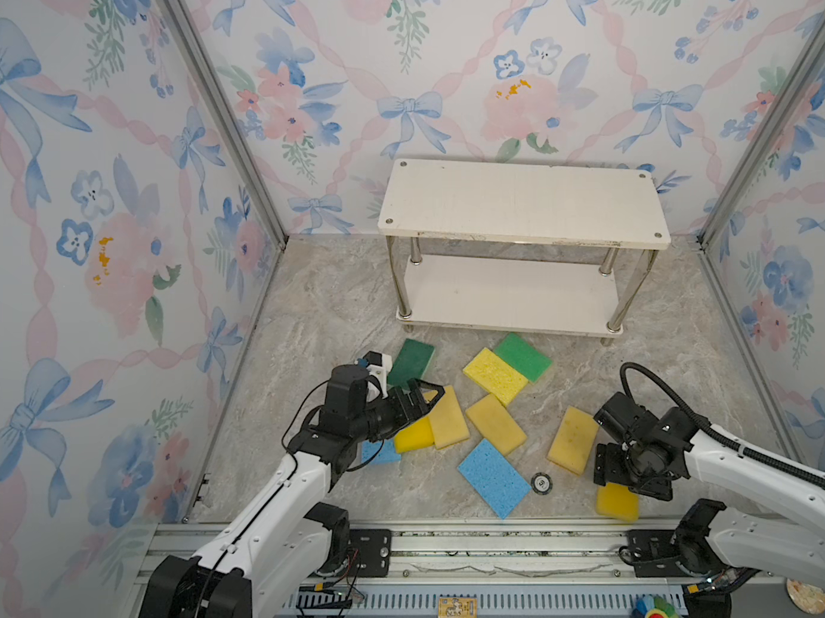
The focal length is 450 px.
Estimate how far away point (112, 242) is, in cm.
65.5
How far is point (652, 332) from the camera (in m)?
1.045
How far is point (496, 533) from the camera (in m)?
0.786
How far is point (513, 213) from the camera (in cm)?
78.8
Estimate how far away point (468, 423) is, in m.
0.893
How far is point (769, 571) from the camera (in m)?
0.573
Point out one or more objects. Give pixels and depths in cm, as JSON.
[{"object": "yellow sponge", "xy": [488, 415], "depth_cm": 90.0}, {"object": "large blue sponge", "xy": [496, 480], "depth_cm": 81.0}, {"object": "green sponge", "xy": [532, 365], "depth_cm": 96.5}, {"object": "white two-tier shelf", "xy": [466, 244], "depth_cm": 121.9}, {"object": "poker chip", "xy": [541, 484], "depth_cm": 83.0}, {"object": "pale yellow sponge", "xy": [448, 425], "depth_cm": 88.2}]
